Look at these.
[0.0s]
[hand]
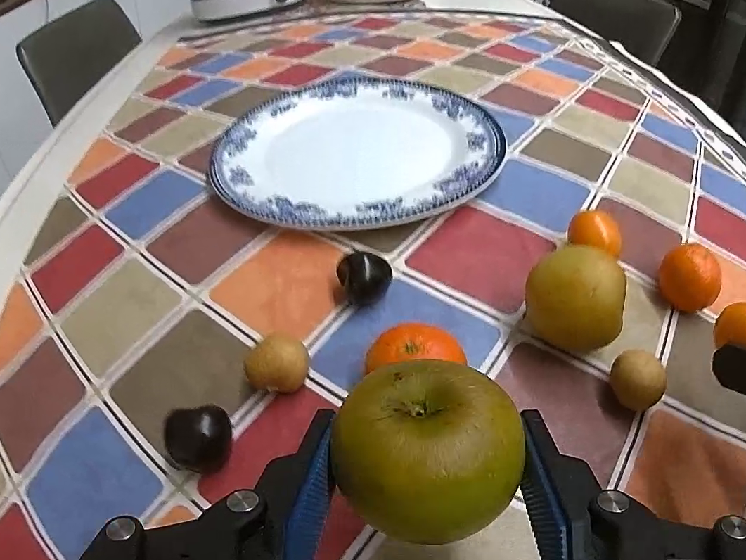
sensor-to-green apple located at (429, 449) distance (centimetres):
8.8
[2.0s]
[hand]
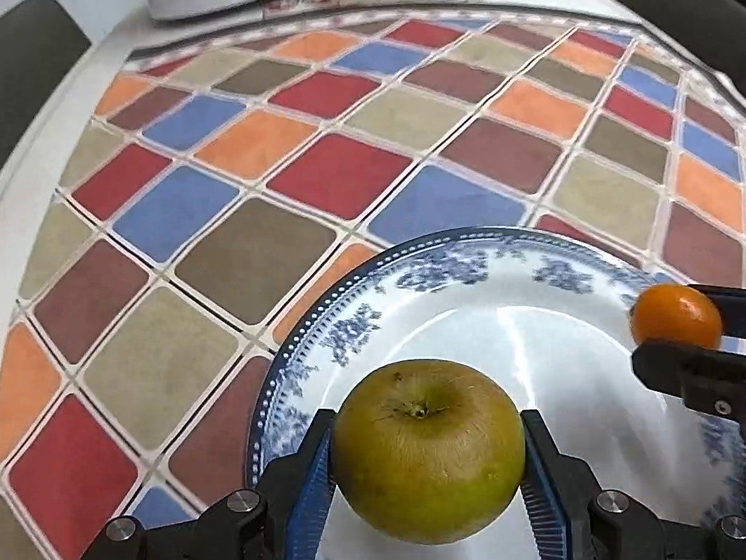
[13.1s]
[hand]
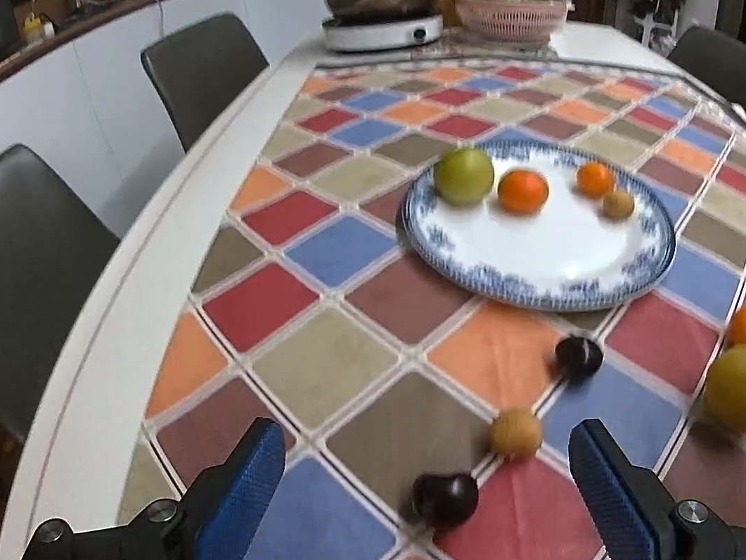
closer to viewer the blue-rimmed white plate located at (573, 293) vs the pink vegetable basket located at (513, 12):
blue-rimmed white plate
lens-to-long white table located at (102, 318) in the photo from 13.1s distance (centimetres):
28.4
